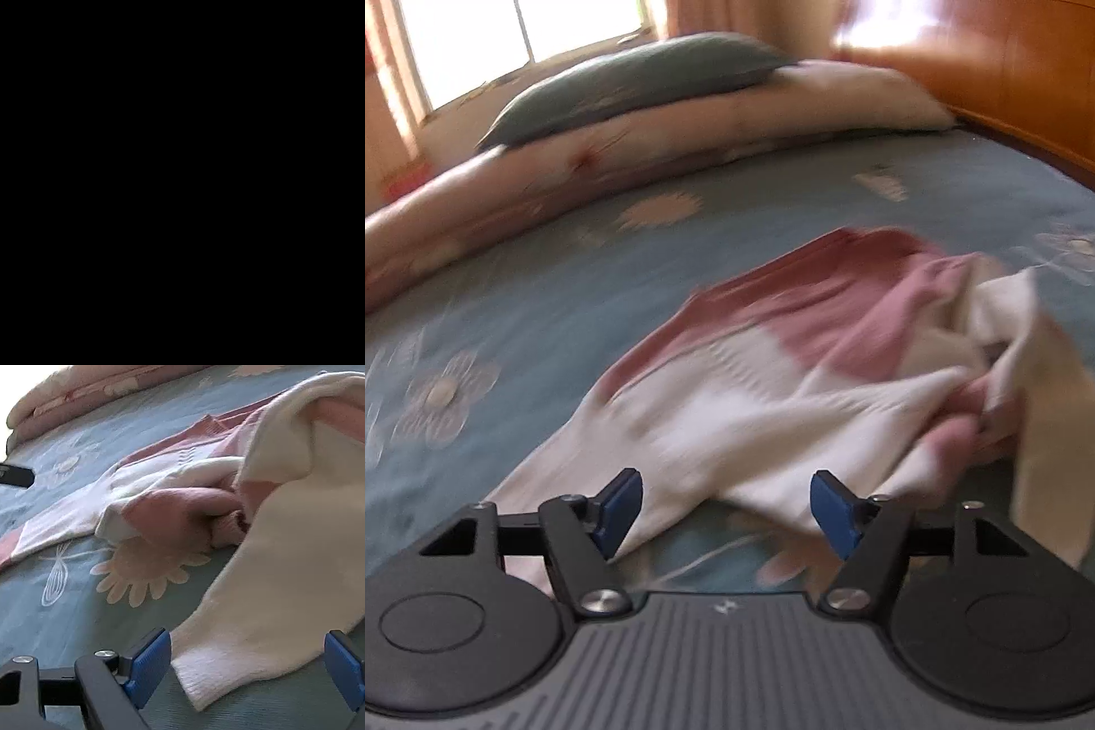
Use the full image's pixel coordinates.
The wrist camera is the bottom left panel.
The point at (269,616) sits 23.3 cm from the camera.
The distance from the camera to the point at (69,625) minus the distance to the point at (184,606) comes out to 4.8 cm.
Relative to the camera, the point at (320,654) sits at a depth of 20.7 cm.
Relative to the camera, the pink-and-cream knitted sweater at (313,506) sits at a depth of 23.5 cm.
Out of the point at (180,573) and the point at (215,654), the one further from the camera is the point at (180,573).
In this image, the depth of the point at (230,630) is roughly 24.1 cm.
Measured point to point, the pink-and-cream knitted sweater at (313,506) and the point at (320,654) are 9.5 cm apart.
